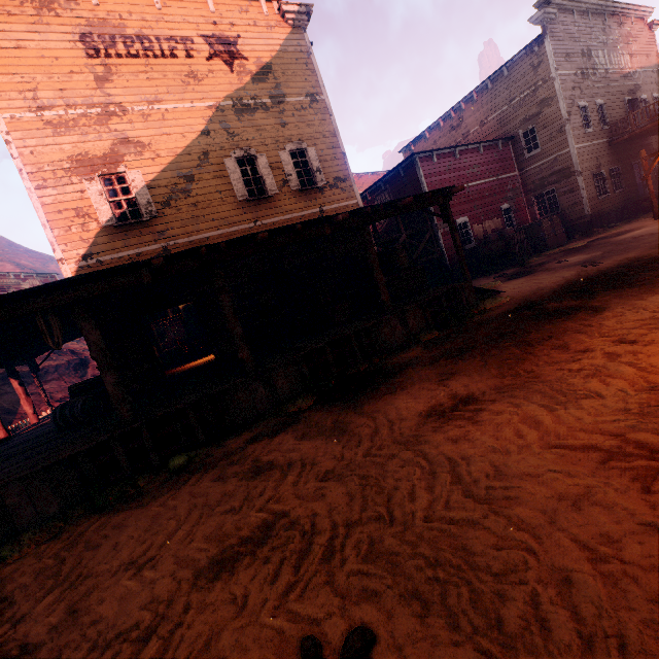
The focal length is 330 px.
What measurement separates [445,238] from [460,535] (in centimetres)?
1729

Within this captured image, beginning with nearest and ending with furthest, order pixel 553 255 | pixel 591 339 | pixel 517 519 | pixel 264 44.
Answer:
1. pixel 517 519
2. pixel 591 339
3. pixel 264 44
4. pixel 553 255

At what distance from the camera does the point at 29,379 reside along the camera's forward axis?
18781 millimetres

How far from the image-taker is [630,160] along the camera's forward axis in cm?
2119

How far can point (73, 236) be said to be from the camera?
898 cm

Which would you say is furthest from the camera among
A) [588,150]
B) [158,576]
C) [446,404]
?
[588,150]

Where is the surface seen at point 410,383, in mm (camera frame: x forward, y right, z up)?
(6109, 1499, -1002)

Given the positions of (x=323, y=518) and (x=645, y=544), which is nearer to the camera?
(x=645, y=544)

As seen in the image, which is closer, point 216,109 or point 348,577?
point 348,577

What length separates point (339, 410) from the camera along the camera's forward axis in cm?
605

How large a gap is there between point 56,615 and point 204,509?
157 centimetres

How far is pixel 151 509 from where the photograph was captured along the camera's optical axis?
4.75 meters

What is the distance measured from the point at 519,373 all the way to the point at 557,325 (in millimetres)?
2297

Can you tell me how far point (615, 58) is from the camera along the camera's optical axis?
68.3ft

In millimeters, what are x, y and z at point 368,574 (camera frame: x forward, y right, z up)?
(2557, 300, -1898)

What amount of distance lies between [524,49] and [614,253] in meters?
15.0

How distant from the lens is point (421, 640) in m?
1.99

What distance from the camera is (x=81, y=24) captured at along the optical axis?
30.3 ft

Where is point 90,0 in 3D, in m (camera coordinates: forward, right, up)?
(9.36, -6.80, 9.34)

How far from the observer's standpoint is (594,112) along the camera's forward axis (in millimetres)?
19453

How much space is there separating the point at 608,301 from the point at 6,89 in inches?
602

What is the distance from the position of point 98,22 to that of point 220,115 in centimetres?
379

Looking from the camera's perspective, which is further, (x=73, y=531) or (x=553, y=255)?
(x=553, y=255)
